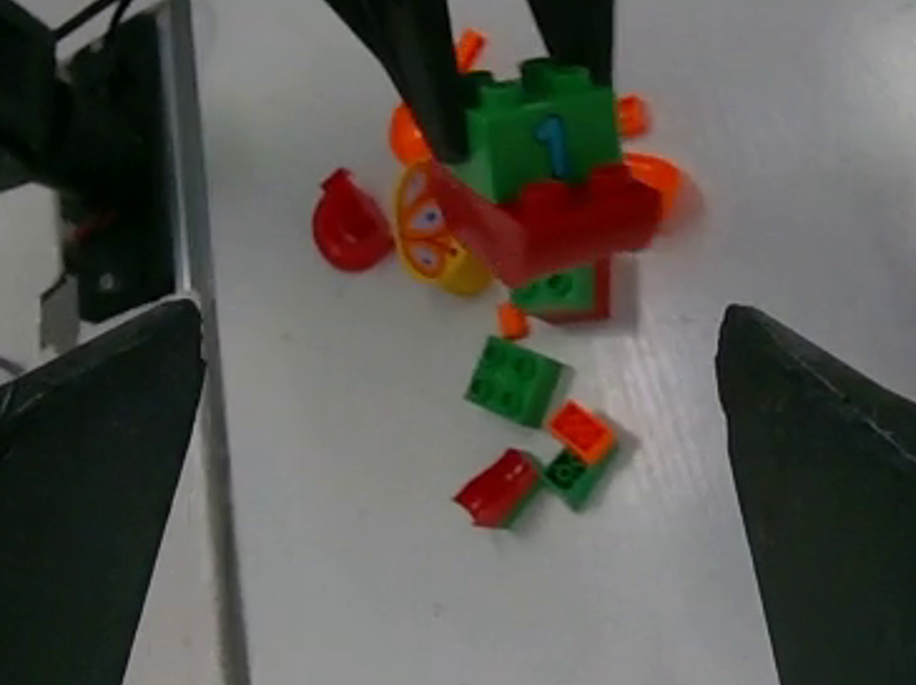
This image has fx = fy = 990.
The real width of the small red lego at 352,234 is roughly 4.4 cm.
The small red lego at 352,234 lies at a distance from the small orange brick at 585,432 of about 16.9 cm.
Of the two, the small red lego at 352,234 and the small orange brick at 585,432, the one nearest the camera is the small orange brick.
